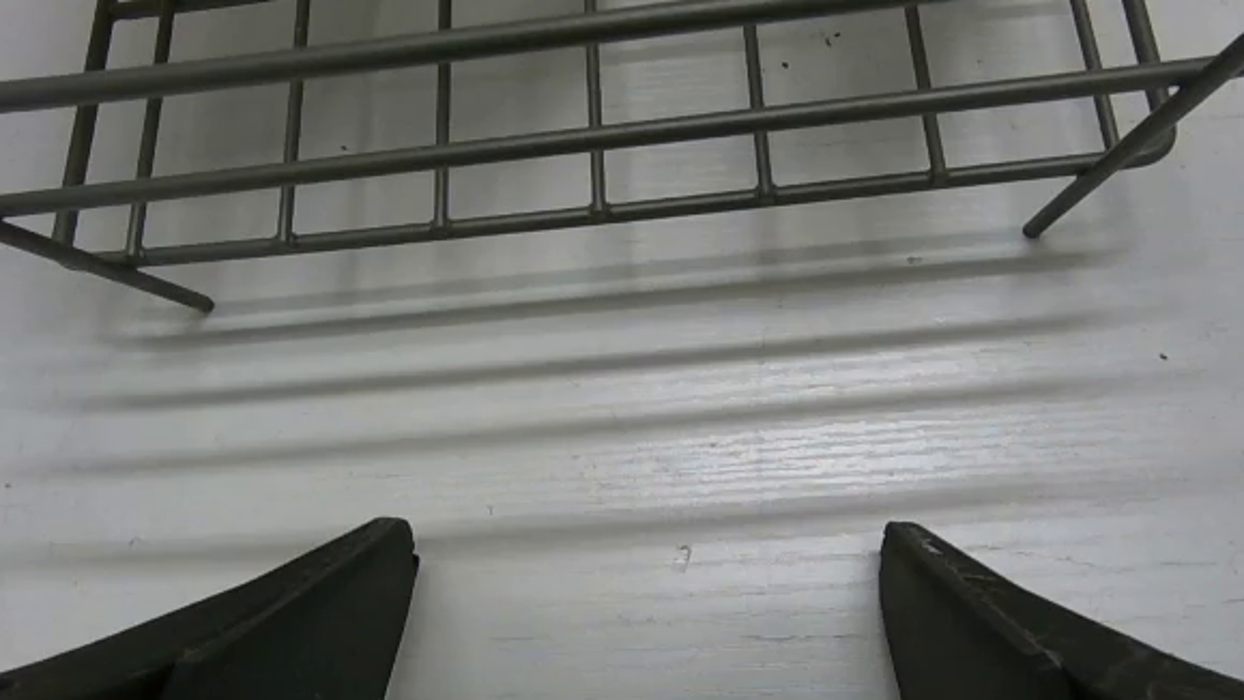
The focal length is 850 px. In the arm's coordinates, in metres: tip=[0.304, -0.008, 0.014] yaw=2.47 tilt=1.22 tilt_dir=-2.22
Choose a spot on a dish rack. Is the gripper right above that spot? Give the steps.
Dish rack: pixel (1176, 84)
Going straight down, the gripper lands at: (646, 551)
Error right in the picture: about 0.082 m
Error up in the picture: about 0.055 m
Picture right, in the arm's axes = (cos(yaw), sin(yaw)) = (cos(2.47), sin(2.47)) = (-0.783, 0.622)
Picture up, in the arm's axes = (-sin(yaw), cos(yaw)) = (-0.622, -0.783)
Move = error right * picture right + error up * picture up = 0.082 * (-0.783, 0.622) + 0.055 * (-0.622, -0.783) = (-0.098, 0.008) m
Target = tip + move = (0.304, -0.008) + (-0.098, 0.008) = (0.206, 0.000) m
Length of the move = sqrt((-0.098)^2 + 0.008^2) = 0.098 m
Lined up (within 0.02 m)? 0.098 >= 0.02, so no
